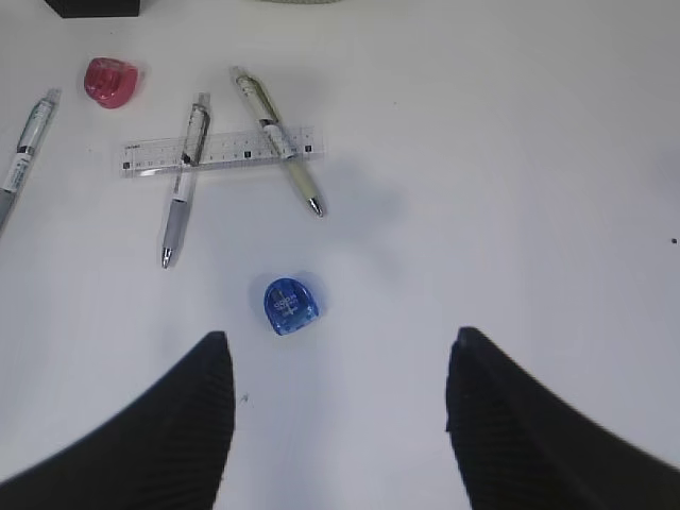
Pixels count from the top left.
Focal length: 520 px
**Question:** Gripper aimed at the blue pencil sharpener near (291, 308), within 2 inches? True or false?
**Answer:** false

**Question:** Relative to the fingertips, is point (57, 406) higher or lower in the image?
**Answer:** lower

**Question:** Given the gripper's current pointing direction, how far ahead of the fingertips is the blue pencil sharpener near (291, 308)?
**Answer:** about 23.6 centimetres

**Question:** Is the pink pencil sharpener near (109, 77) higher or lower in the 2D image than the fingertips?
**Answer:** higher

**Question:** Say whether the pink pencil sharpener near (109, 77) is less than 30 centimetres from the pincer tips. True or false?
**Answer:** false

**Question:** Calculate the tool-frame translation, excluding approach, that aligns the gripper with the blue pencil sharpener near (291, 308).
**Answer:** left by 3.0 centimetres, then down by 14.0 centimetres

